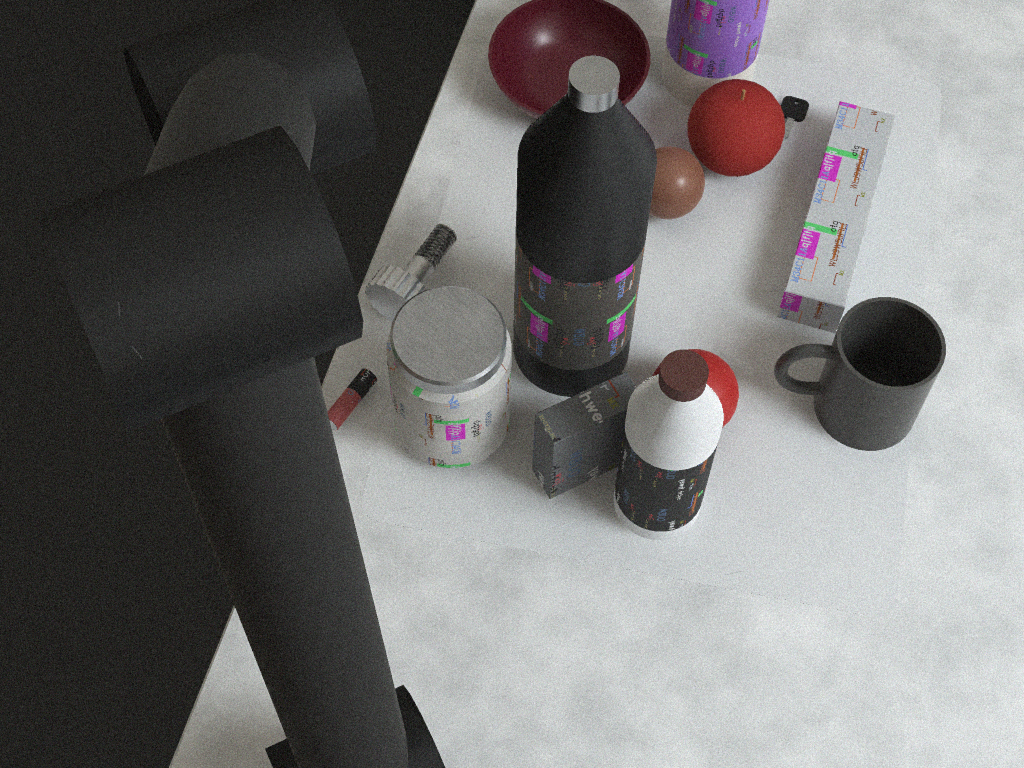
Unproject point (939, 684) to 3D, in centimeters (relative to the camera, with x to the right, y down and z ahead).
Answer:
(29.0, 20.4, 107.5)

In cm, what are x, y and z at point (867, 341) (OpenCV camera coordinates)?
(26.1, -3.1, 116.6)

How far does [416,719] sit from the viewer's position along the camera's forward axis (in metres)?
0.915

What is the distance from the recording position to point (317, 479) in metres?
0.640

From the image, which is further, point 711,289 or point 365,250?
point 365,250

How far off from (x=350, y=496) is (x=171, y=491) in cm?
74.1

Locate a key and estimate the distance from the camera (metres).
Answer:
(793, 112), 1.311 metres

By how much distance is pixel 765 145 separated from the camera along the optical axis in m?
1.233

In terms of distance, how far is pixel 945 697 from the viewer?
42.14 inches

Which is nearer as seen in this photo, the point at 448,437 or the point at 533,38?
the point at 448,437

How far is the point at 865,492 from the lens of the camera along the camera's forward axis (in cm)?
114.5

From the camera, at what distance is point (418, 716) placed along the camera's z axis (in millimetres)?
916

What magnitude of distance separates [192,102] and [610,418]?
495mm

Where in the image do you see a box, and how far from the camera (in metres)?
(837, 218), 1.216 metres

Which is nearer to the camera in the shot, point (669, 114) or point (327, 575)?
point (327, 575)

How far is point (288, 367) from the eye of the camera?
22.82 inches

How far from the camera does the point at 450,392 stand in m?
1.053

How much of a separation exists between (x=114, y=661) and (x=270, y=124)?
3.999 ft

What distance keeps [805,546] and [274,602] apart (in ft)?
1.740
